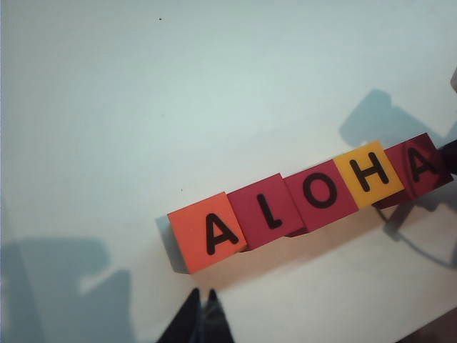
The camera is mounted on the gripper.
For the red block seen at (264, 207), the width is 50 mm.
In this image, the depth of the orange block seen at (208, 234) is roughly 264 mm.
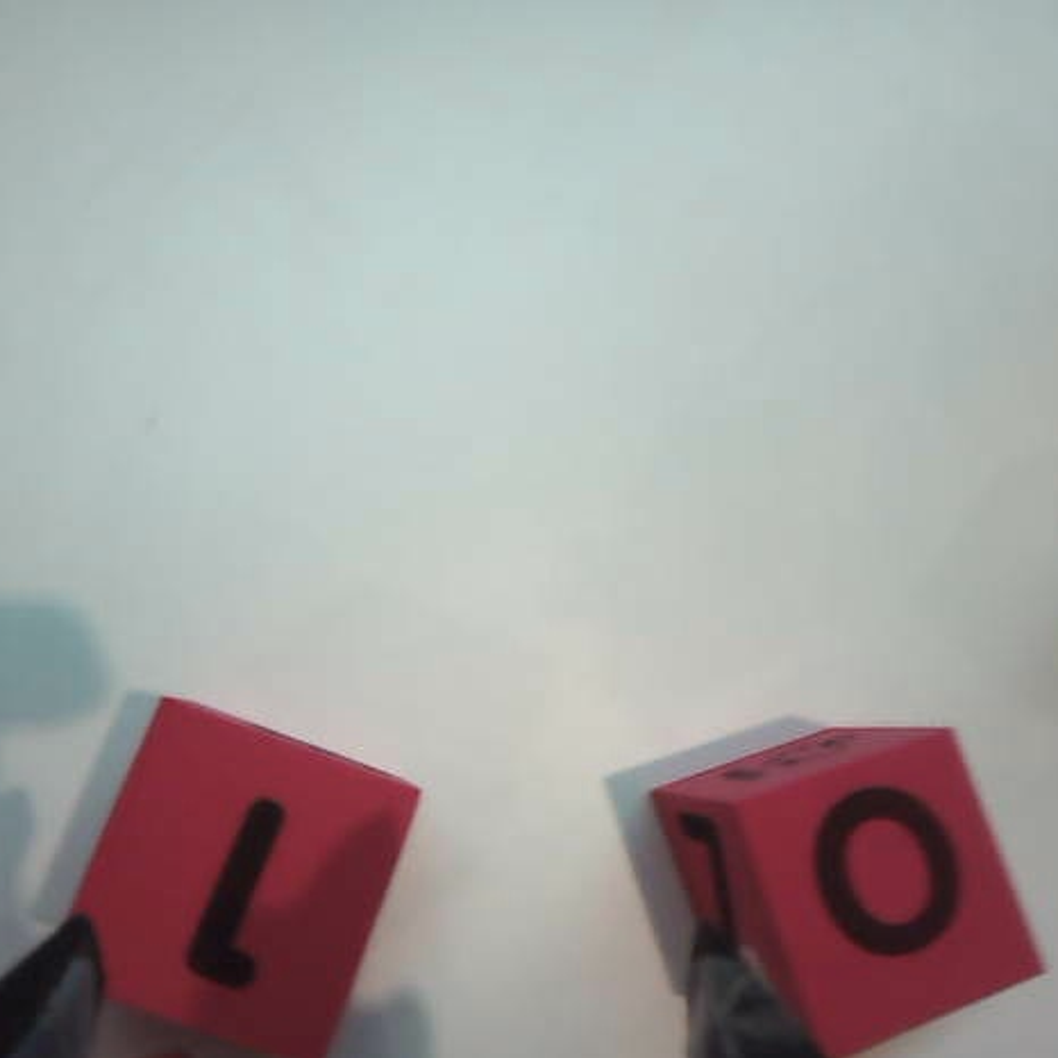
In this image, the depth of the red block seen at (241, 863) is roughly 188 mm.
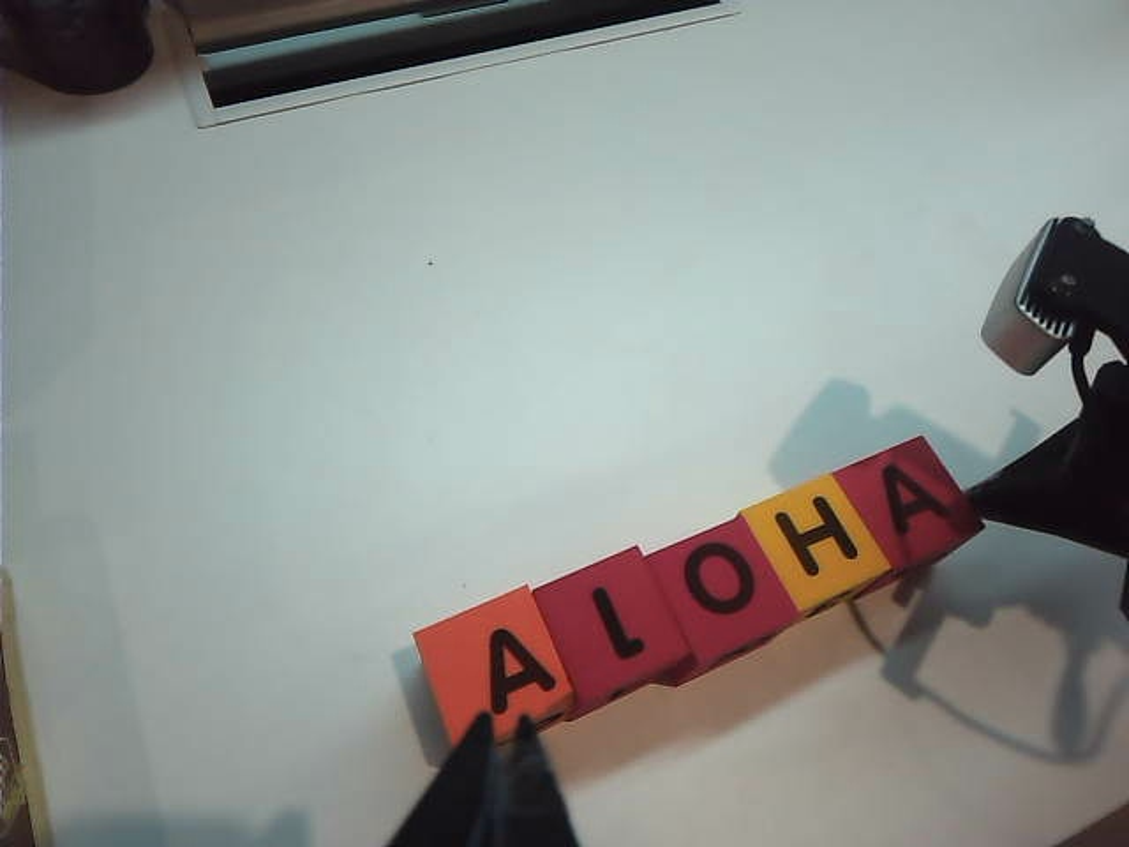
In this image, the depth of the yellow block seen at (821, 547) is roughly 363 mm.
